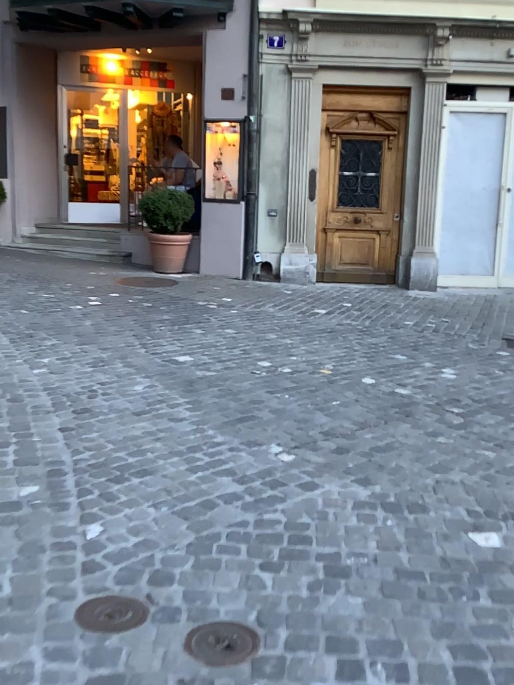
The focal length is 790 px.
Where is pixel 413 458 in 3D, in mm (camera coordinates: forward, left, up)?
(3595, -709, -524)

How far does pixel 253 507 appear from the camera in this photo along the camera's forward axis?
300 centimetres

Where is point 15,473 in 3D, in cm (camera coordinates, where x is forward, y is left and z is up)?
(324, 97, -52)

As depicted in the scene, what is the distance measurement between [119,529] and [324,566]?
0.73 m

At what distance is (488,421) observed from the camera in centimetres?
418

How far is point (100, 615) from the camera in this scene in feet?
7.39

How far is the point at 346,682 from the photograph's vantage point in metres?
1.99

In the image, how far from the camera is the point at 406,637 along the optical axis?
7.18 feet

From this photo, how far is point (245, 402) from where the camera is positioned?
173 inches

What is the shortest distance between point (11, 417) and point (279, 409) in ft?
4.49

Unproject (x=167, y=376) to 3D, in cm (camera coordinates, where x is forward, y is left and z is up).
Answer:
(488, 55, -21)

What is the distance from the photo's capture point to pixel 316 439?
380 cm

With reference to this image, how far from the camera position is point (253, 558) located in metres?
2.60

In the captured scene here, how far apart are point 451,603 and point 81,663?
3.47 ft

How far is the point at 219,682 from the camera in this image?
1.98m
